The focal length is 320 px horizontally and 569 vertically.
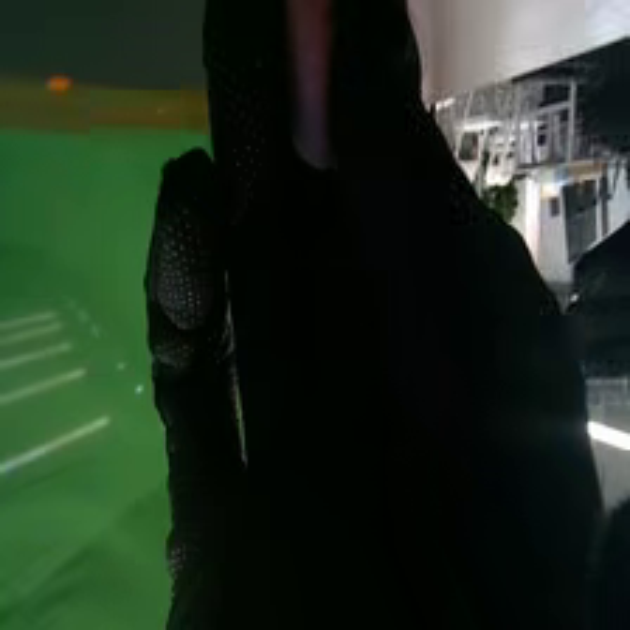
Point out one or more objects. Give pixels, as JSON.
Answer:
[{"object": "blurred reddish strip", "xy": [310, 85]}]

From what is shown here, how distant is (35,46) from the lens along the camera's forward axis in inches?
7.23
